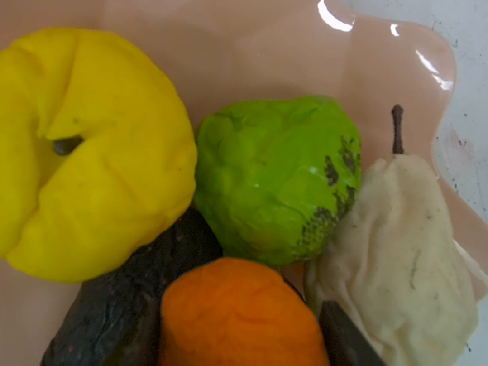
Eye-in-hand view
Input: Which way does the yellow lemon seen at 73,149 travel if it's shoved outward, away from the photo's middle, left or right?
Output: left
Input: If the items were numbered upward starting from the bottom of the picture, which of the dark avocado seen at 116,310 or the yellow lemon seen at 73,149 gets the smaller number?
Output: the dark avocado
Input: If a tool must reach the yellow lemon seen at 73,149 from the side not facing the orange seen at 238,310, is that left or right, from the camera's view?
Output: left
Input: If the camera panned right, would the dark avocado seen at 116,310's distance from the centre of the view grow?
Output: yes
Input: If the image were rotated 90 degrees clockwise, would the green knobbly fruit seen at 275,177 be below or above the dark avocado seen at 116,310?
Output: below
